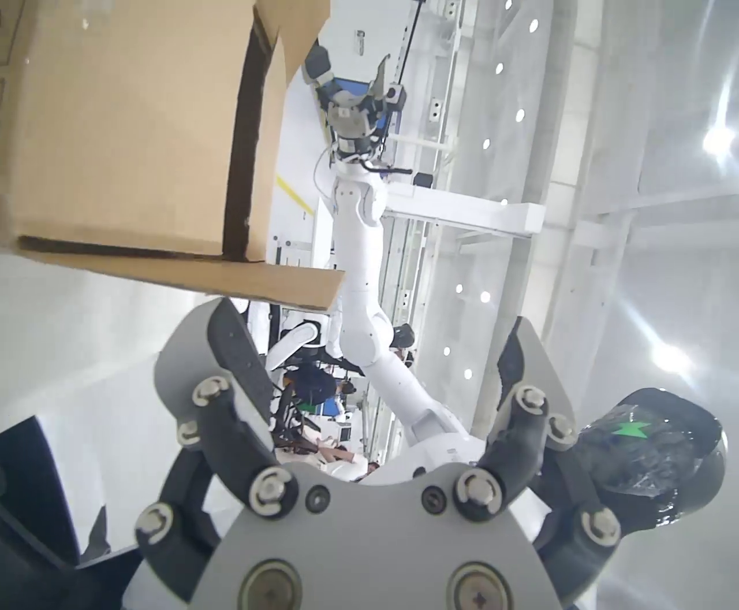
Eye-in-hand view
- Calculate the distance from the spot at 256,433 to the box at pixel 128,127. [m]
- Looks like 0.166 metres.
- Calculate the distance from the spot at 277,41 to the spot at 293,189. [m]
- Looks like 3.461 metres.
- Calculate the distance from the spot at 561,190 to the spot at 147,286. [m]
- Looks like 6.075 metres.
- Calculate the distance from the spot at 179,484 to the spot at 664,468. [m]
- Looks like 0.542 metres.
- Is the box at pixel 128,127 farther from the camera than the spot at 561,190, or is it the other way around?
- That would be the spot at 561,190.
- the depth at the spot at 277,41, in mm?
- The spot at 277,41 sits about 276 millimetres away.
